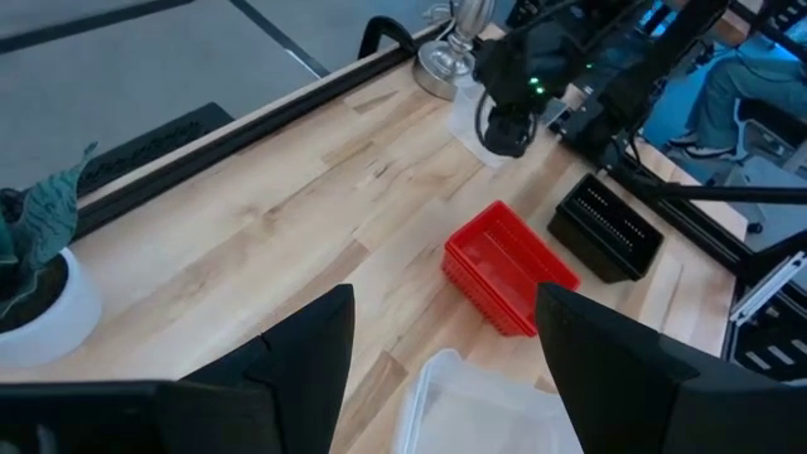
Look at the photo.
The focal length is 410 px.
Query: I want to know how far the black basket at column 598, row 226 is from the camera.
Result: 0.634 metres
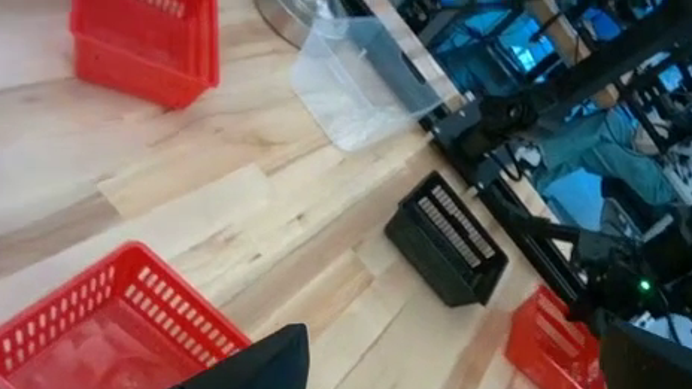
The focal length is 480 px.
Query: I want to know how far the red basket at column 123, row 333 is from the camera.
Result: 0.341 metres
